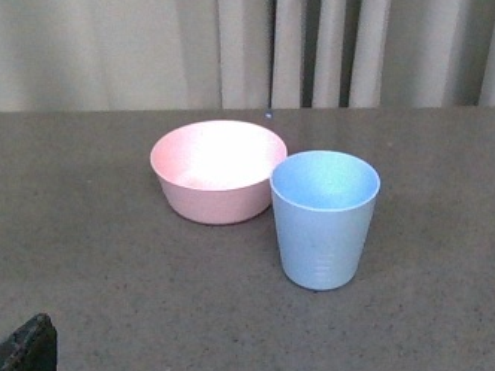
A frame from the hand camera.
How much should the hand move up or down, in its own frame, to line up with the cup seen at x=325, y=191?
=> down by 0.158 metres
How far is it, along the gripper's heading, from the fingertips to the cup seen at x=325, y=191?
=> 0.323 metres
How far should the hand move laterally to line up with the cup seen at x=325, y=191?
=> right by 0.049 metres
